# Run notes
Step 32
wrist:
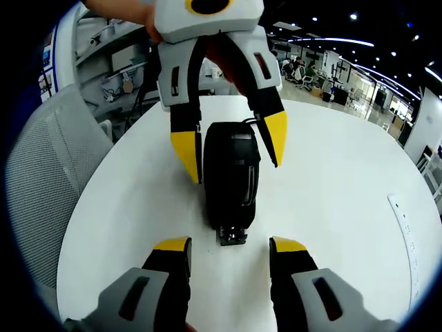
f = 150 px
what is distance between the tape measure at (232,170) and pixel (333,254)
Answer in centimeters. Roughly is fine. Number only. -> 15
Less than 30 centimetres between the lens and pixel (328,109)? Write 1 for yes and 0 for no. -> 0
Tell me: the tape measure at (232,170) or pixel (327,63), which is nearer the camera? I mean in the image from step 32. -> tape measure at (232,170)
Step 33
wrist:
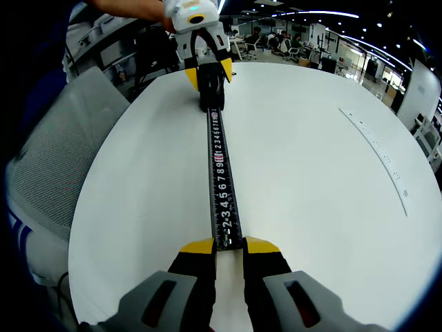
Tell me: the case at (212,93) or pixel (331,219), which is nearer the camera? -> pixel (331,219)
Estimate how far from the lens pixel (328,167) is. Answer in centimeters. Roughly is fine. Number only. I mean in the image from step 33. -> 17
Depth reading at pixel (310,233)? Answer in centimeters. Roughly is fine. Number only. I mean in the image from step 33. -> 12
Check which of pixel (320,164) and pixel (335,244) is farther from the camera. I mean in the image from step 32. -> pixel (320,164)
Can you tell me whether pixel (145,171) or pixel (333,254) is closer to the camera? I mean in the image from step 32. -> pixel (333,254)
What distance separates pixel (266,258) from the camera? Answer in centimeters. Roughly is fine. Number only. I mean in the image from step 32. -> 12
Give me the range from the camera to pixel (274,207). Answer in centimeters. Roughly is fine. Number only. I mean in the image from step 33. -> 15
